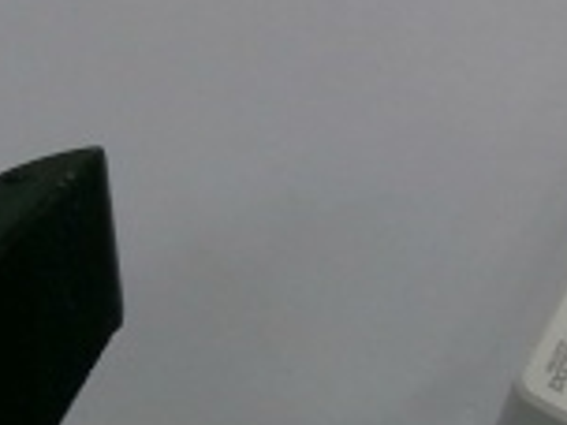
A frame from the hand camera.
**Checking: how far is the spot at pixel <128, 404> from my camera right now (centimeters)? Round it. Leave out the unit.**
19

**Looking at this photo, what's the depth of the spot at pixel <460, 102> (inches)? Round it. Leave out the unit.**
10

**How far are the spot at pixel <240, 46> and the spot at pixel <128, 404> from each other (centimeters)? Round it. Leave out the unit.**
13

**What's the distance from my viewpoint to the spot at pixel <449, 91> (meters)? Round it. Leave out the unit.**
0.26

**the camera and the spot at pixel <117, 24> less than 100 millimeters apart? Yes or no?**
No

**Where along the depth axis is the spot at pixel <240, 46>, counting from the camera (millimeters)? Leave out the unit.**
276

